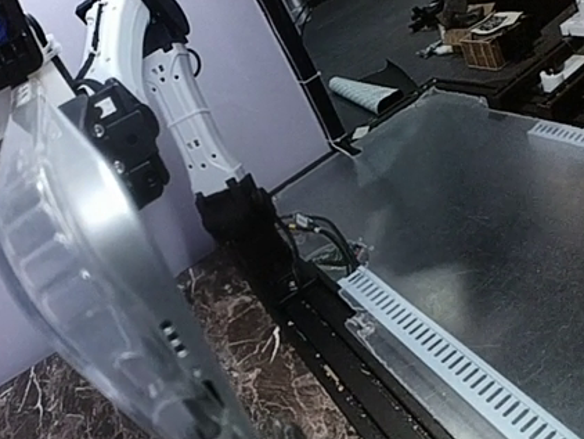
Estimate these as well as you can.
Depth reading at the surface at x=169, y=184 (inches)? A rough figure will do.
31 inches
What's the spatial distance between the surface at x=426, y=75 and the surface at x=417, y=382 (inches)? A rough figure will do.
120 inches
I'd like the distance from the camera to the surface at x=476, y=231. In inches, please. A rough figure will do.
21 inches
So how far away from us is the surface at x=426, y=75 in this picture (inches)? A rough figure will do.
123 inches
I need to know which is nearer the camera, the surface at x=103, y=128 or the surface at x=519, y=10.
The surface at x=103, y=128
